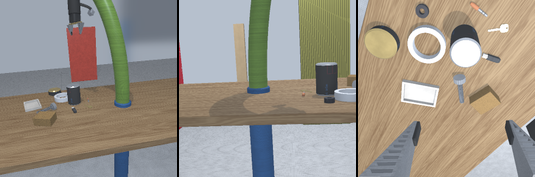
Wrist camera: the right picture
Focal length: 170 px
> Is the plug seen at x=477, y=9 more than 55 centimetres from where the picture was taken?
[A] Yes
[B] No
B
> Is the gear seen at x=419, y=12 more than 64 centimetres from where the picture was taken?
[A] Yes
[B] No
B
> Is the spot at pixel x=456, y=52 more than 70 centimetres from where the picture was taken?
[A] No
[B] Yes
A
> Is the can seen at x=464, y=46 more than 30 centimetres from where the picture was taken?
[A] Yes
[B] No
A
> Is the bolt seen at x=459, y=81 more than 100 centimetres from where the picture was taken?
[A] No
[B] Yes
A
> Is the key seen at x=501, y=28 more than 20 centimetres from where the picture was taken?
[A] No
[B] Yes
B
